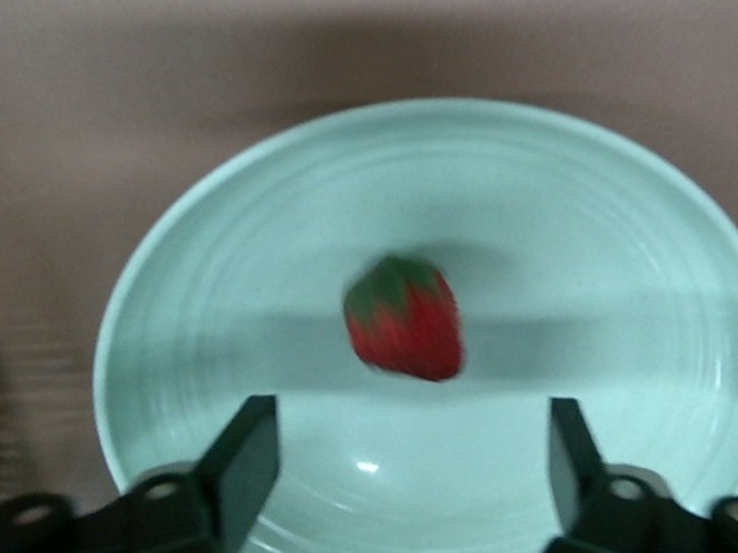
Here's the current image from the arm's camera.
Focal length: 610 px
Between the plate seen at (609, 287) and the strawberry, the end-of-arm tool is nearest to the strawberry.
